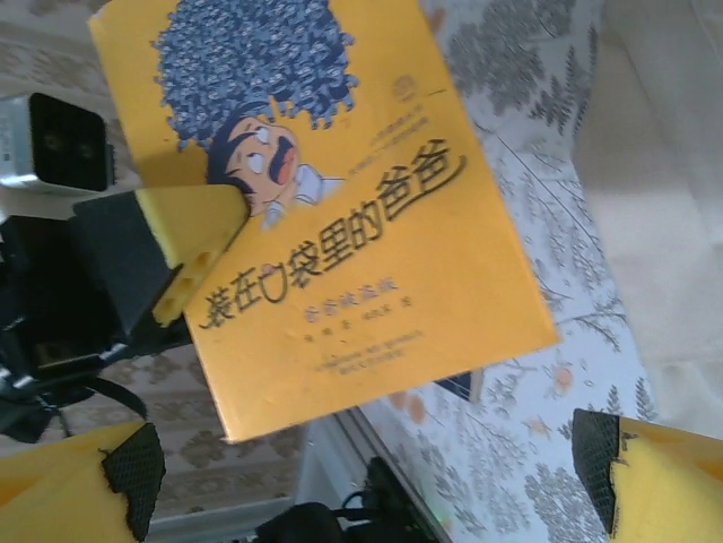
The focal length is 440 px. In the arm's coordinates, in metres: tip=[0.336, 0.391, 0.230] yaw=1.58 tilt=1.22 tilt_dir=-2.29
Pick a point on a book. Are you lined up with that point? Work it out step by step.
Book: at (375, 277)
Spot straight below the gripper: right of the image
Gap right in the image ≈ -0.051 m
Gap up in the image ≈ 0.048 m
Image right, in the arm's axes = (cos(yaw), sin(yaw)) = (cos(1.58), sin(1.58)) = (-0.009, 1.000)
Image up, in the arm's axes = (-sin(yaw), cos(yaw)) = (-1.000, -0.009)
Move = gap right * image right + gap up * image up = -0.051 * (-0.009, 1.000) + 0.048 * (-1.000, -0.009) = (-0.048, -0.051) m
New position = tip + move = (0.336, 0.391) + (-0.048, -0.051) = (0.288, 0.340) m
Length of the move = sqrt((-0.048)^2 + (-0.051)^2) = 0.070 m
Lined up (within 0.02 m)? 0.070 >= 0.02, so no
